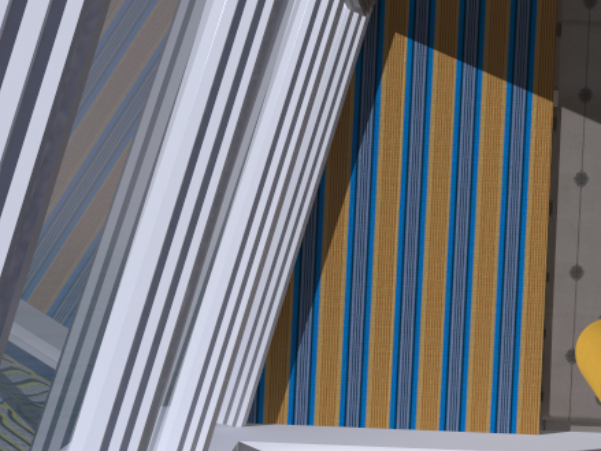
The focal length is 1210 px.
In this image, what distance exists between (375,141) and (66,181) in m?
16.8

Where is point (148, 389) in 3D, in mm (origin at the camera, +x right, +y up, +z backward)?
(-380, -417, -3177)

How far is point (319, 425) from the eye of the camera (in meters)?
6.19

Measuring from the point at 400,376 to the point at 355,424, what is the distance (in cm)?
33

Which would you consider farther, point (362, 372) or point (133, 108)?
point (133, 108)

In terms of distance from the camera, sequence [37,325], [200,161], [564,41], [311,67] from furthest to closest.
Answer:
[37,325] → [564,41] → [311,67] → [200,161]

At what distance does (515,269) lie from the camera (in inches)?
239

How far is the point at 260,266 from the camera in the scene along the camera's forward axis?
469cm

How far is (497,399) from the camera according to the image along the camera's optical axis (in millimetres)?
6103

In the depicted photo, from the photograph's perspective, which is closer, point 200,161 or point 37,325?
point 200,161

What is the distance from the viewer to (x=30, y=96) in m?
1.63

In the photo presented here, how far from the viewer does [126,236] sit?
22.2m

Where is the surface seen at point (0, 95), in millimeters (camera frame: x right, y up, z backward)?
(-382, 168, -1625)

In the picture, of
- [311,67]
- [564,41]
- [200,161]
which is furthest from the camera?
[564,41]

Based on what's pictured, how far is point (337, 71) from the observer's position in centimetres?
600

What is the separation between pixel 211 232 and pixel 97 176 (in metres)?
19.4

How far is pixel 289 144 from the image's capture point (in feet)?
15.2

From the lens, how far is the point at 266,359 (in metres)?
6.21

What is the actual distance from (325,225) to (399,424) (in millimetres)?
1071

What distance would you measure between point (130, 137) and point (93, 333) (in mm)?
3522

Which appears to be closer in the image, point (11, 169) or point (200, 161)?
point (11, 169)

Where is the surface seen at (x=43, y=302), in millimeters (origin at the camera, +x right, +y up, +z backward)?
(-4462, -1336, -22140)

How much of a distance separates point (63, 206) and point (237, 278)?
18051mm
